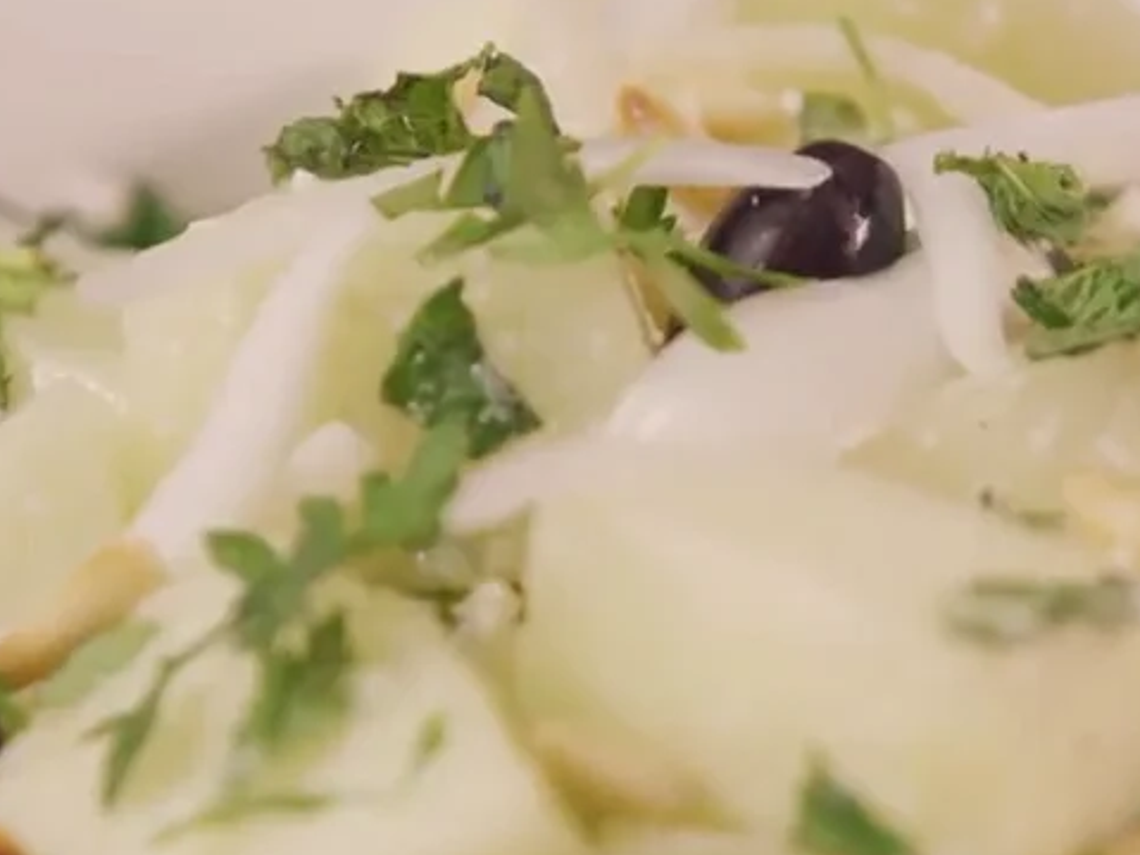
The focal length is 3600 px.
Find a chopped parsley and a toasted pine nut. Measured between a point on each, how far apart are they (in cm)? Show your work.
Chopped parsley: pixel (291, 613), depth ≈ 20.0 cm
Toasted pine nut: pixel (77, 613), depth ≈ 21.4 cm
Difference in the image plane ≈ 1.4 cm
Depth difference = 21.4 - 20.0 = 1.4 cm
Distance = √(difference in the image plane² + depth difference²) = √(1.4² + 1.4²) = 2.0 cm
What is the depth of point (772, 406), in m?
0.215
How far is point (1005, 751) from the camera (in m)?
0.190
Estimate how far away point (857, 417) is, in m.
0.216
